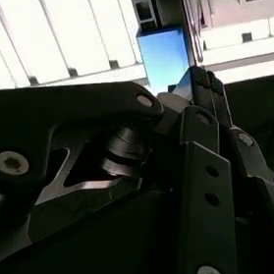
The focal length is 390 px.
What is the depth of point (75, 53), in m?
0.346
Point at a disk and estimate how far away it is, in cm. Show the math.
Location: (163, 59)
Endpoints: (143, 64), (187, 55)
Size in pixels = sqrt((187 - 143)^2 + (64 - 55)^2) = 45 px
Real size: about 2.0 cm
Distance = focal length * real size / size in pixels = 390 * 2.0 / 45 = 17.3 cm
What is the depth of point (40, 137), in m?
0.082
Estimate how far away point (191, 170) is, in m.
0.091
